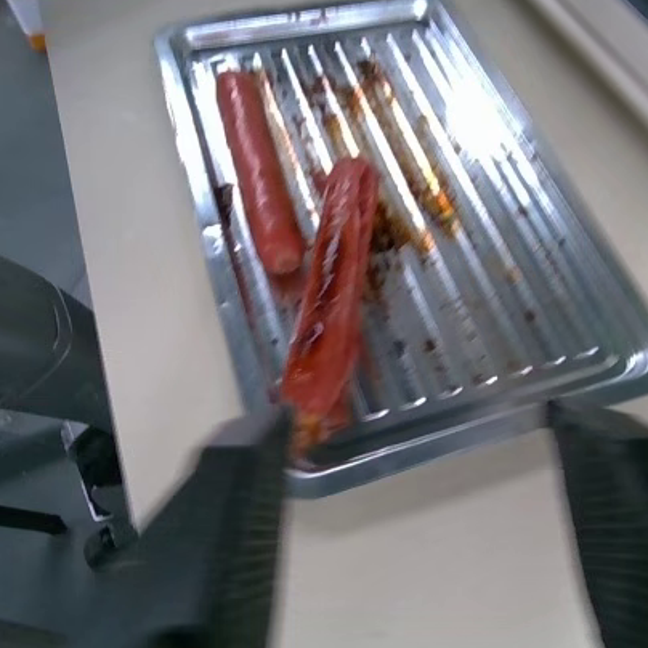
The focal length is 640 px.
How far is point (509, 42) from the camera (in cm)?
36.9
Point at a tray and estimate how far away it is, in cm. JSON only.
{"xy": [502, 310], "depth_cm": 25.7}
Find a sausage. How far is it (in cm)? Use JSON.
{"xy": [278, 238], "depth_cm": 24.9}
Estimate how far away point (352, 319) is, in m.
0.22
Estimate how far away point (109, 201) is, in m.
0.28
